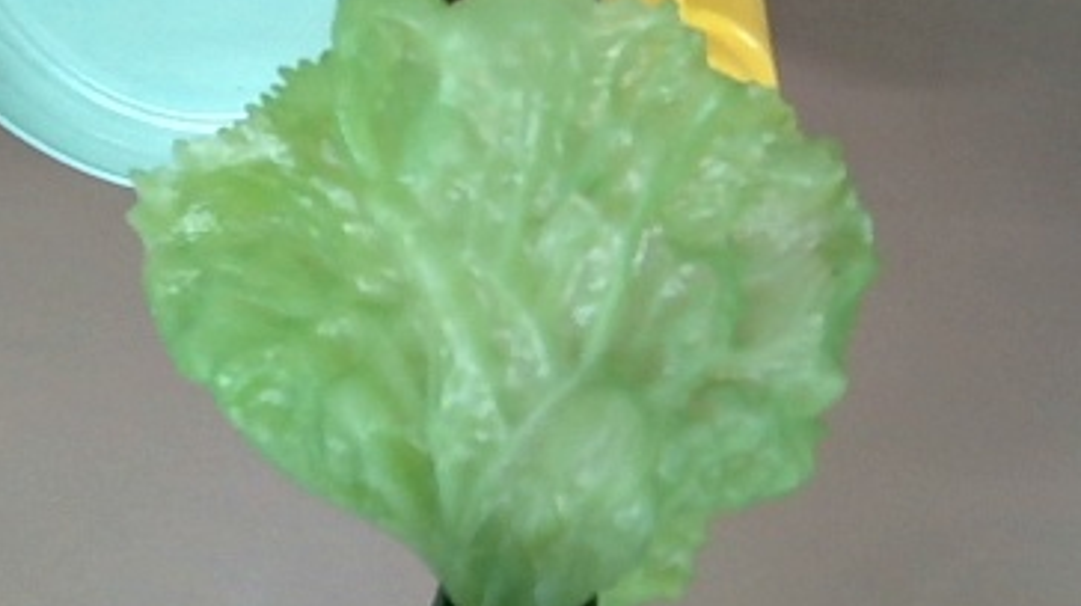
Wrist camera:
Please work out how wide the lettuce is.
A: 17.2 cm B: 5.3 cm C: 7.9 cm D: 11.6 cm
C
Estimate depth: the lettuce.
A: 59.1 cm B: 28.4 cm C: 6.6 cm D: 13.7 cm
D
